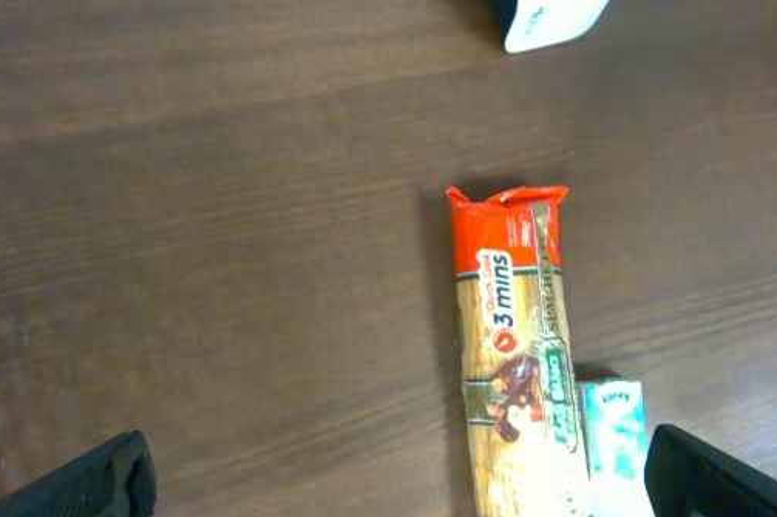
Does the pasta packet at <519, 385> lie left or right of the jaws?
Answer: Right
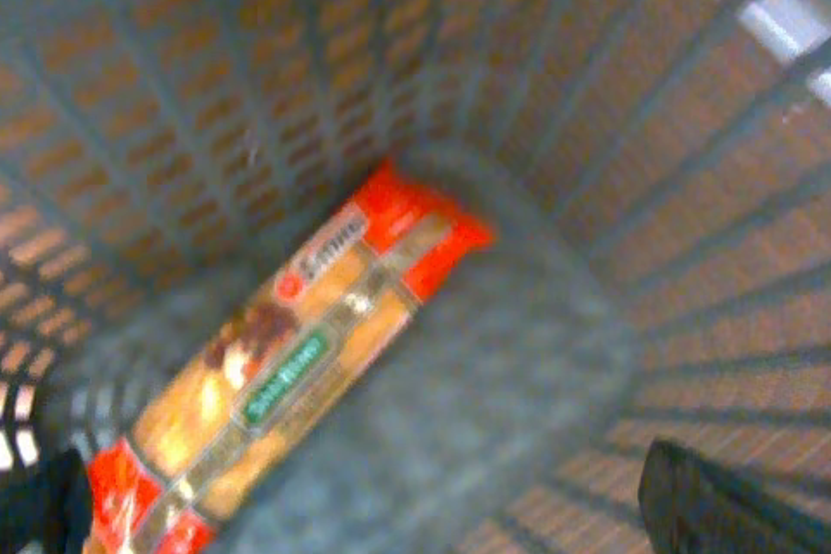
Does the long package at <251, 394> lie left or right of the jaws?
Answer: Left
